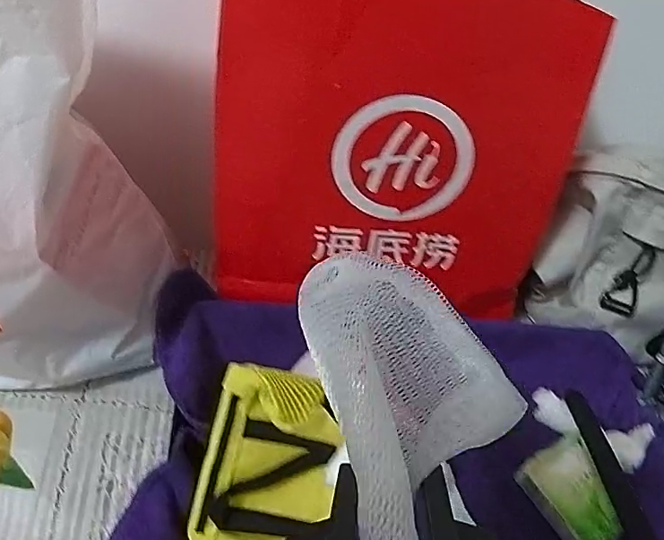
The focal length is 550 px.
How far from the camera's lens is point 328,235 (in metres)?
0.359

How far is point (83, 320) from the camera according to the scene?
1.012ft

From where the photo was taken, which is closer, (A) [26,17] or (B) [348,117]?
(A) [26,17]

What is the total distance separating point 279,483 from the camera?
0.264 m

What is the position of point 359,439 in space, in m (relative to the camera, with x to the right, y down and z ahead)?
(0.006, 0.037, 0.117)

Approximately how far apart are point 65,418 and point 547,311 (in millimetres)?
382

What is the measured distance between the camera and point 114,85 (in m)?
0.390

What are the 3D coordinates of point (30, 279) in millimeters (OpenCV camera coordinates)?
(-157, 0, 256)

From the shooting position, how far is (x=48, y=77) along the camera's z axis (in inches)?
8.50

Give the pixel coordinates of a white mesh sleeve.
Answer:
(396,364)

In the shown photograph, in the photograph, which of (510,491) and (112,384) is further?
(112,384)

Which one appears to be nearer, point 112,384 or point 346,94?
point 346,94

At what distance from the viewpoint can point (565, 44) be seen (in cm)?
28.7

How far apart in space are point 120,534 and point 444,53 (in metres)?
0.306

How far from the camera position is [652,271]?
39.0 centimetres

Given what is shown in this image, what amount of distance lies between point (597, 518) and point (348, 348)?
251 mm

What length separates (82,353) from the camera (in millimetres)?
326

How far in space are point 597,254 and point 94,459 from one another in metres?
0.396
